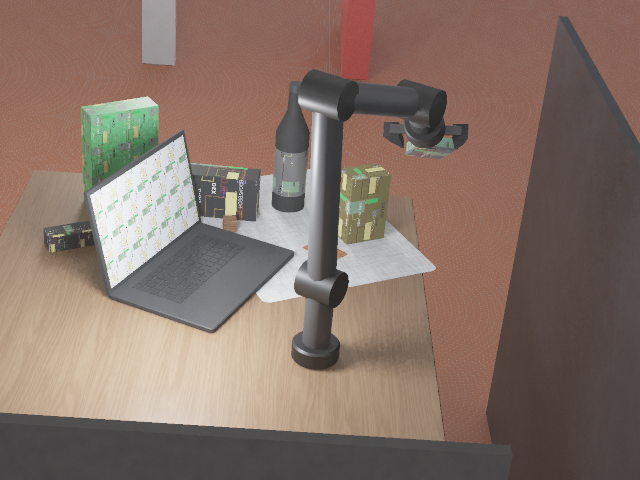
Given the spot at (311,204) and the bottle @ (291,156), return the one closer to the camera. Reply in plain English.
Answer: Looks like the spot at (311,204).
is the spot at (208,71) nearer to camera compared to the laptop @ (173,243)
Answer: No
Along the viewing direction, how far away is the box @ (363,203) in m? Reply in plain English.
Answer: I'd say 2.48 metres.
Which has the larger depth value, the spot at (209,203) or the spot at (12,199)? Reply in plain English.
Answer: The spot at (12,199) is the farther one.
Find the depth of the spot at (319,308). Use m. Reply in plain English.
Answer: Depth: 2.06 metres.
